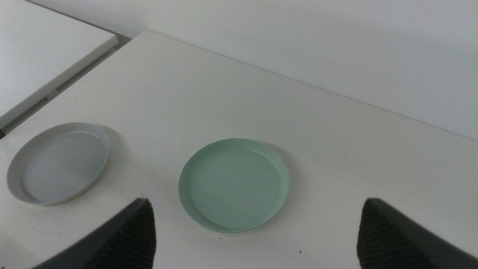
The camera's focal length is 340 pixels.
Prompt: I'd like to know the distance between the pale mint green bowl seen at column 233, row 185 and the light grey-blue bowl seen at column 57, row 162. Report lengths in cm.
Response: 34.2

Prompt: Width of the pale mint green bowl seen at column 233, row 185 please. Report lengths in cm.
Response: 18.5

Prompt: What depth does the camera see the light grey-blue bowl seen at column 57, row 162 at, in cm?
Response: 64.4

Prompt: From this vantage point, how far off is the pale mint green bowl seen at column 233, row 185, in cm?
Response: 57.8

